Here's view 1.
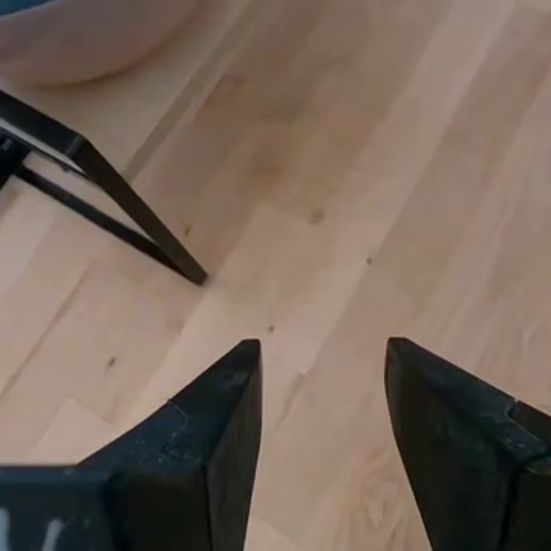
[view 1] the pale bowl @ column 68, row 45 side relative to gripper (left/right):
left
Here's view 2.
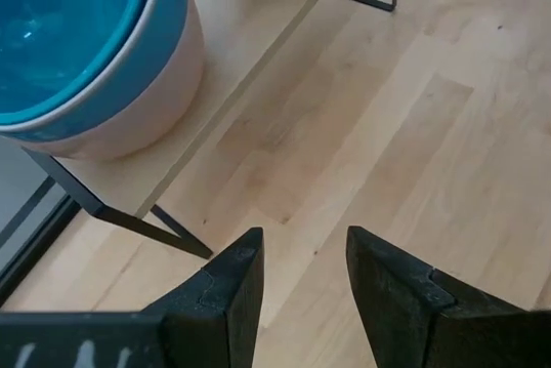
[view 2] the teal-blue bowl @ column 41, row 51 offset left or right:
left by 7.0 inches
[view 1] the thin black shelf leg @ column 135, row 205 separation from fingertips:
6.9 inches
